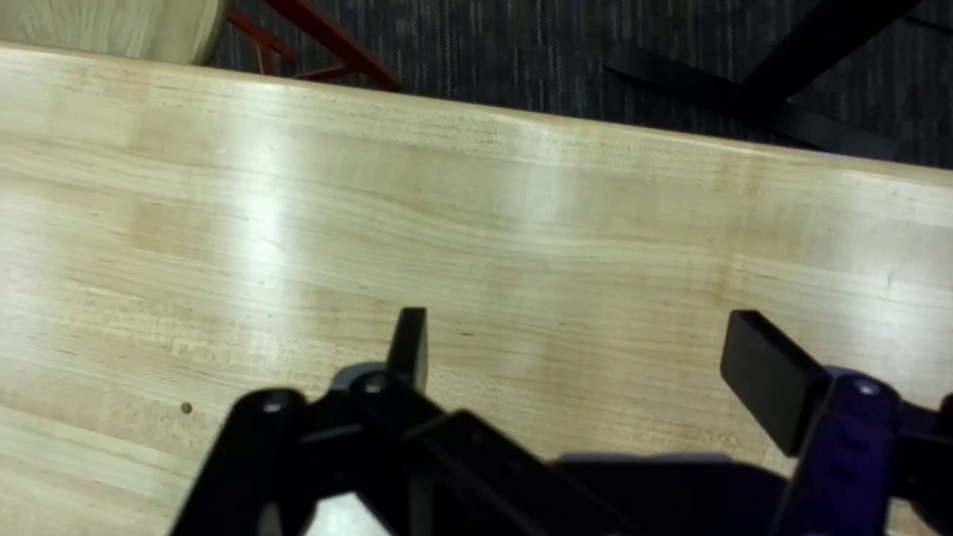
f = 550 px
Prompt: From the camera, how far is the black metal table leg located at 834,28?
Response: ~70.6 centimetres

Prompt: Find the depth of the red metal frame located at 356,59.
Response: ~109.7 centimetres

